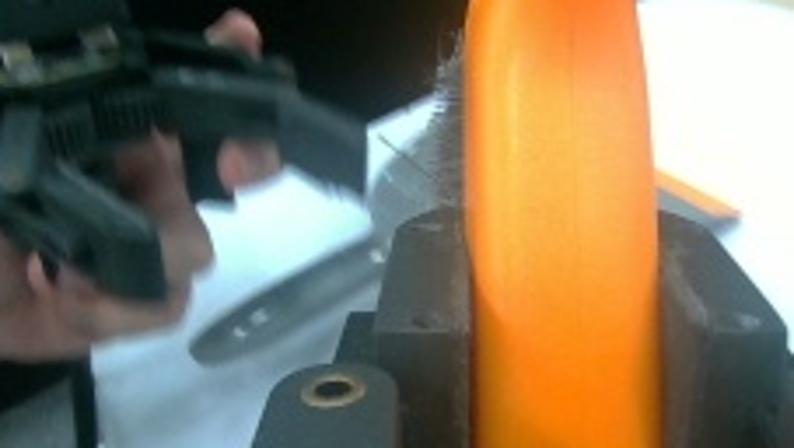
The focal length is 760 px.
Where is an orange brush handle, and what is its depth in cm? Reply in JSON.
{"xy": [561, 215], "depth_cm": 8.6}
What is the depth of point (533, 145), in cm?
8.6
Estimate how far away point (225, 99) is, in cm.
25.2
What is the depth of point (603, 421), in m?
0.085
